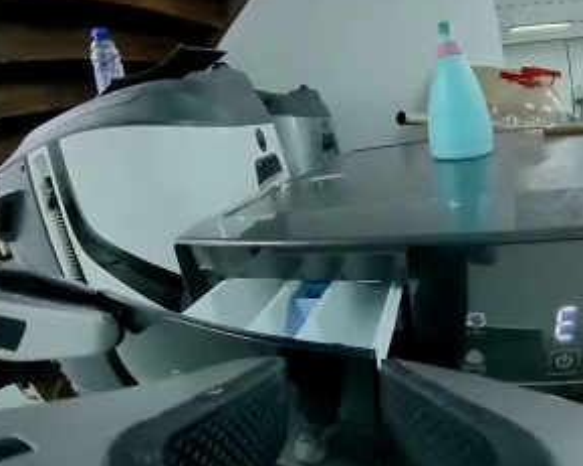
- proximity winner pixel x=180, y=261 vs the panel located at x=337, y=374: the panel located at x=337, y=374
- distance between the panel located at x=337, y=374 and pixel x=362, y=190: 188 millimeters
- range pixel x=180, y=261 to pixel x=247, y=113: 453 millimeters
